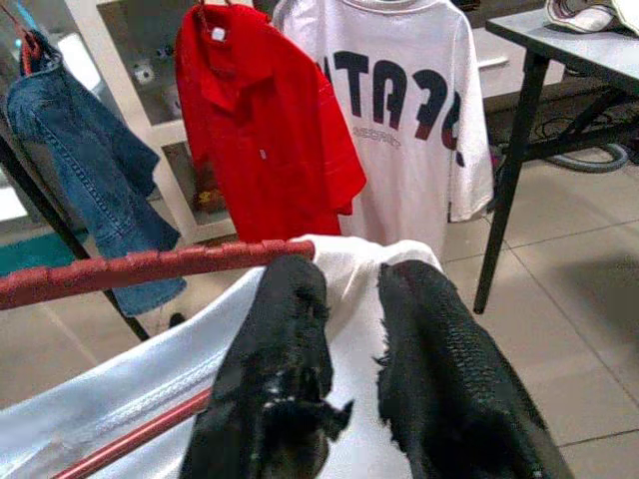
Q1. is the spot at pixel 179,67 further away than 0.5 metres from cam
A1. yes

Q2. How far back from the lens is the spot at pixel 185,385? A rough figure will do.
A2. roughly 0.17 metres

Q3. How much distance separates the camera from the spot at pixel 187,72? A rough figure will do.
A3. roughly 0.65 metres

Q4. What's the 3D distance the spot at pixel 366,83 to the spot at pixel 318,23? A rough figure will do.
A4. roughly 0.12 metres

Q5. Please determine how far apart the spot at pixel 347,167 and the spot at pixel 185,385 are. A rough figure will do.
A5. roughly 0.45 metres

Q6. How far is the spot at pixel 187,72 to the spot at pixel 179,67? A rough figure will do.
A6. roughly 0.04 metres

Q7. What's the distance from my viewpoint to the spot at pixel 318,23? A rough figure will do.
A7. roughly 0.61 metres

